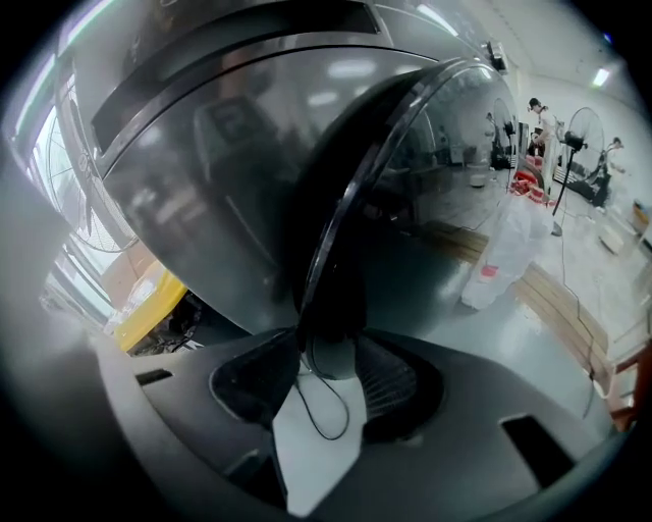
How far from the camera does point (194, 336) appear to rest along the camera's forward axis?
335 millimetres

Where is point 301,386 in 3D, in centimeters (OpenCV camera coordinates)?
(-11.2, 53.4, 50.6)

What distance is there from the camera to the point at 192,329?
0.296m

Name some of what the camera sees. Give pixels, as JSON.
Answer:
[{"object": "door", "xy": [351, 194]}]

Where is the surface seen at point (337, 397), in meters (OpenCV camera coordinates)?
(0.033, 0.531, 0.454)

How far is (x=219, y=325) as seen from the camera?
378 millimetres

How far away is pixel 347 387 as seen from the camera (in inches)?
18.55

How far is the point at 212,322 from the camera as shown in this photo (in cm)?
35.5

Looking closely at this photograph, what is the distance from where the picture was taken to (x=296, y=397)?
477 millimetres

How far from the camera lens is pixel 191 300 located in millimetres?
294

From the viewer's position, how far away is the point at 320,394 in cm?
47.4
